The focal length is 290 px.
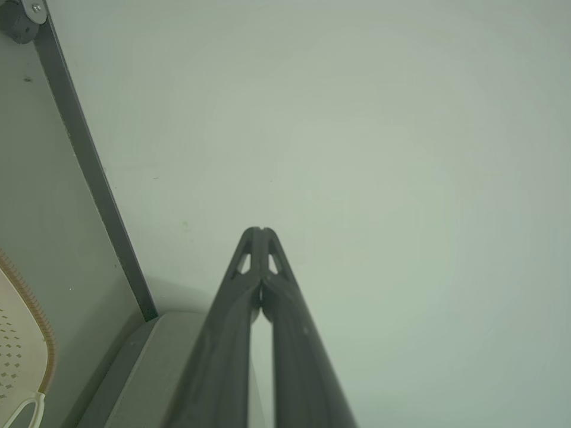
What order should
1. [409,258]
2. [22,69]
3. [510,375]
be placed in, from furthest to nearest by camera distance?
[510,375], [409,258], [22,69]

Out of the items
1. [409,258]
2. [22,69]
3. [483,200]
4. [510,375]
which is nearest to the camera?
[22,69]

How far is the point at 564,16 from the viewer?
426 mm

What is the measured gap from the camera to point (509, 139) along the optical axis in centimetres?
52.5

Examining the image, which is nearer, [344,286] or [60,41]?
[60,41]

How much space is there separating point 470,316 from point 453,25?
63.7 cm

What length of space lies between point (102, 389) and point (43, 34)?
709mm

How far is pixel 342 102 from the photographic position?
0.509 meters

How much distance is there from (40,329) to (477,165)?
741 millimetres

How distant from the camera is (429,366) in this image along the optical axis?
2.773ft

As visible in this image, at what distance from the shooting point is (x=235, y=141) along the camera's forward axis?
1.803 feet

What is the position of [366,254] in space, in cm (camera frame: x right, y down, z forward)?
(17.9, 9.1, 66.9)

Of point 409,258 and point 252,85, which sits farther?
point 409,258

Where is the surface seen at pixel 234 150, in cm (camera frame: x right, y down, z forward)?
(-10.1, -12.5, 55.9)

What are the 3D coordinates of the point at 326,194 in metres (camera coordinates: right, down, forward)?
(0.082, -0.040, 0.599)

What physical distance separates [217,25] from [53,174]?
41.9cm

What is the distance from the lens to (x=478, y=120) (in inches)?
20.21

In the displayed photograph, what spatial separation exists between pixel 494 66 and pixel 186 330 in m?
0.794

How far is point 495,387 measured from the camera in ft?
2.860

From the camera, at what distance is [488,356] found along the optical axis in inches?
31.80

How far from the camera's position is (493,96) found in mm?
492

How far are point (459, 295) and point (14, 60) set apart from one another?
1.013 m

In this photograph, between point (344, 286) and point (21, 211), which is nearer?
point (21, 211)
